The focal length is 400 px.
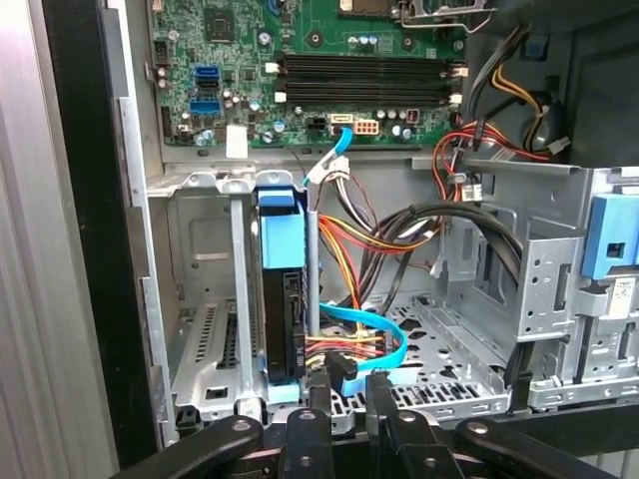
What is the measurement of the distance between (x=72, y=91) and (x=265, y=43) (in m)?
0.18

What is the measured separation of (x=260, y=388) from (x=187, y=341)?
87 mm

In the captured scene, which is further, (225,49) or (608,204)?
(225,49)

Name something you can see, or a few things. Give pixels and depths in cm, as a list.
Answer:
- disk [281,309]: 20.8 cm

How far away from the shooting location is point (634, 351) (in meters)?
0.24

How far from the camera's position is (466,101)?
339mm

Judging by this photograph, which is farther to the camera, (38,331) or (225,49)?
(38,331)

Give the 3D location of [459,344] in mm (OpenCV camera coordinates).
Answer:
(105, 75, 293)

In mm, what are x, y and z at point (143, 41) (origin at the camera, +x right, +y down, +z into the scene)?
(-124, -143, 274)

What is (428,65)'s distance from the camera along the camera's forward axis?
31.8cm

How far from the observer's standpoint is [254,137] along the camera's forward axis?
0.31 metres

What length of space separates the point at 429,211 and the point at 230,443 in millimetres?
243

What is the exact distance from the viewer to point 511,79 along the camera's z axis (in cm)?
34.9

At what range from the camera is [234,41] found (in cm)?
29.5

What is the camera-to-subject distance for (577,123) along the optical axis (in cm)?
34.8

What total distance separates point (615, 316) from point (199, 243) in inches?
12.02

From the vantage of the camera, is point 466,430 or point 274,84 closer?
point 466,430

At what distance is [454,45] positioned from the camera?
0.32 meters
